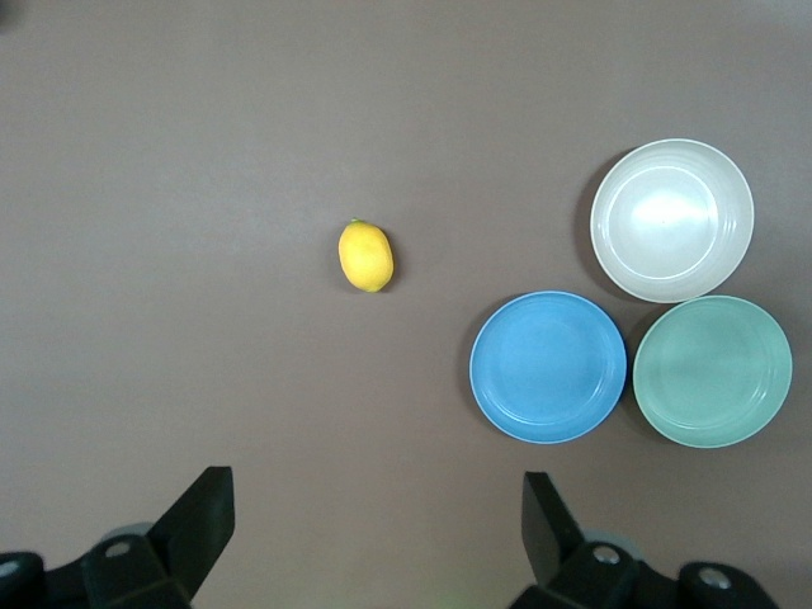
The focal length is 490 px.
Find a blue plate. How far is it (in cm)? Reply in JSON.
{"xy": [548, 354], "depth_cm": 63.7}
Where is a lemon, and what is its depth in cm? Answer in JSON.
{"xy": [364, 253], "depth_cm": 57.4}
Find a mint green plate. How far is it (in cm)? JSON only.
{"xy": [712, 377], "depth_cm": 63.0}
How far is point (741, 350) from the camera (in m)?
0.623
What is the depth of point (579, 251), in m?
0.627
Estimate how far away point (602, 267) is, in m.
0.626
